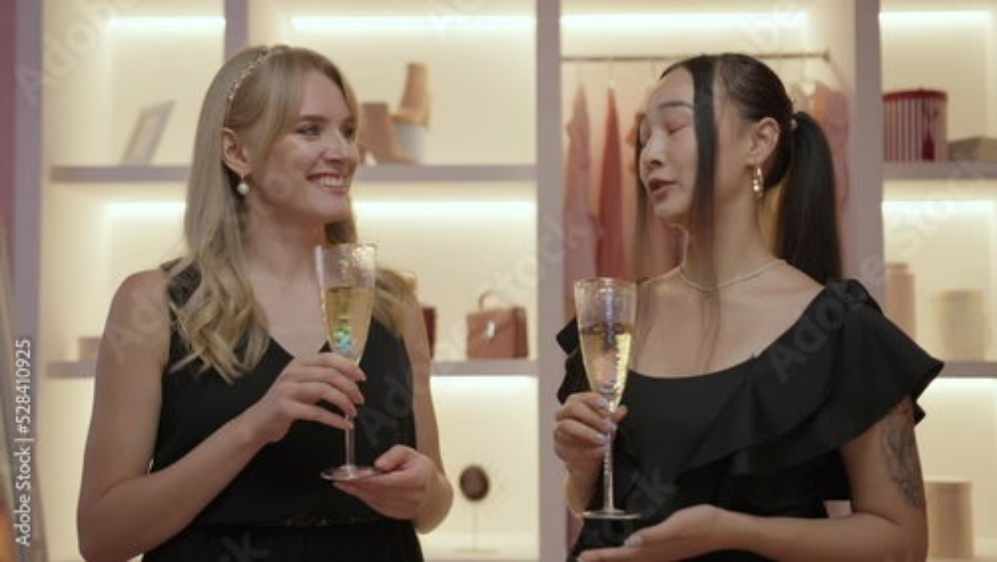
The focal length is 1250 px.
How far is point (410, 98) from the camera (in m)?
3.79
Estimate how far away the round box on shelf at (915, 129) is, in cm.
352.5
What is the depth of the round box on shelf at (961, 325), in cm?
357.6
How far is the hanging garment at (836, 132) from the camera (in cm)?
349.4
